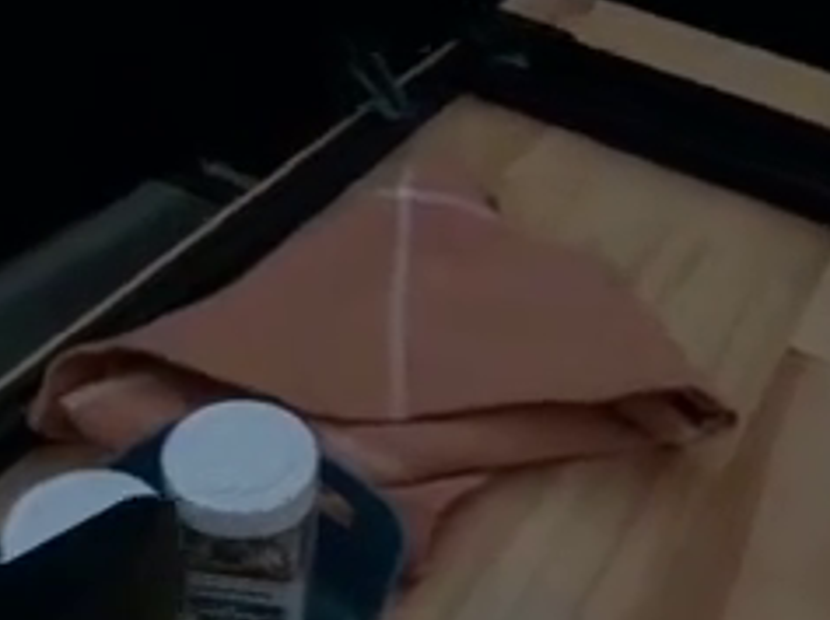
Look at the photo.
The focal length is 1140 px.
How wide must the gripper open to fit around the lid at (239, 457)? Reply in plain English.
The real width of the lid at (239, 457) is roughly 4.4 centimetres.
Nearer to camera: the blue tray, or the lid at (239, 457)? Reply in plain English.
Of the lid at (239, 457) and the blue tray, the one nearer the lens is the lid.
The blue tray at (348, 569) and the lid at (239, 457): distance? Reply in plain English.
The estimated distance from the lid at (239, 457) to the blue tray at (348, 569) is 9.0 centimetres.
